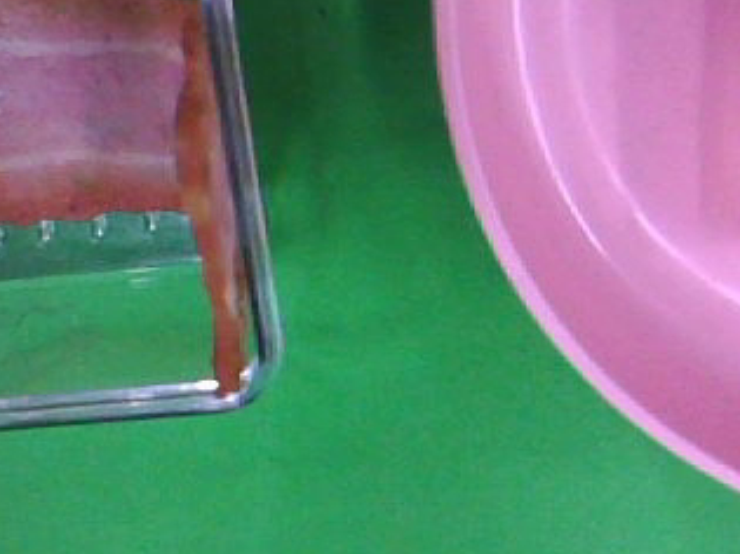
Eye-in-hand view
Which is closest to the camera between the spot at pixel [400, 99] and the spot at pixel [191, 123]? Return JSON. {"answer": "spot at pixel [191, 123]"}
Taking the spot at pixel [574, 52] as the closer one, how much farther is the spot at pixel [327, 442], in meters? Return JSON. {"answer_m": 0.042}
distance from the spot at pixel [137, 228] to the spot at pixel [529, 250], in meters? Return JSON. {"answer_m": 0.079}
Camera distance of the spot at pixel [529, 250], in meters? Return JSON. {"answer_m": 0.204}
